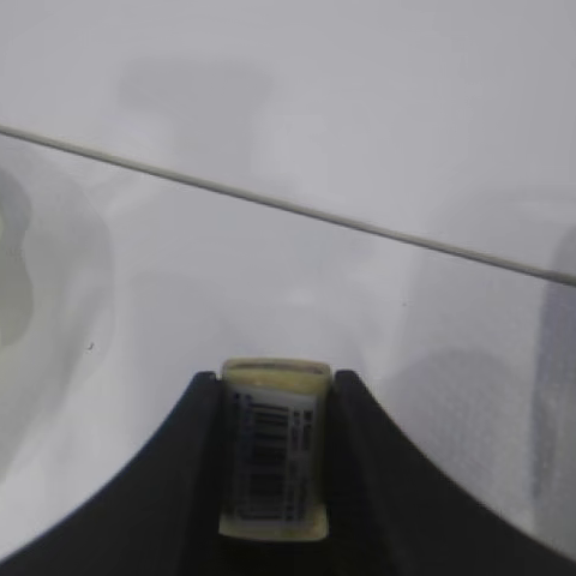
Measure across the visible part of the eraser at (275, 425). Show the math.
True span ≈ 3.4 cm
Endpoints: (274, 541), (276, 359)
Span in the image = sqrt((276 - 274)^2 + (541 - 359)^2) = 182 px
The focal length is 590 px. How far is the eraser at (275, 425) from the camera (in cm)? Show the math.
Depth = focal length * true span / span in the image = 590 * 3.4 / 182 = 11.0 cm
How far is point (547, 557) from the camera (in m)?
0.062
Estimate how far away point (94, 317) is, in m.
0.329
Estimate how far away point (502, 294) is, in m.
0.333
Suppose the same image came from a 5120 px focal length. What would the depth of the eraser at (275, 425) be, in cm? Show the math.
Depth = focal length * true span / span in the image = 5120 * 3.4 / 182 = 95.6 cm
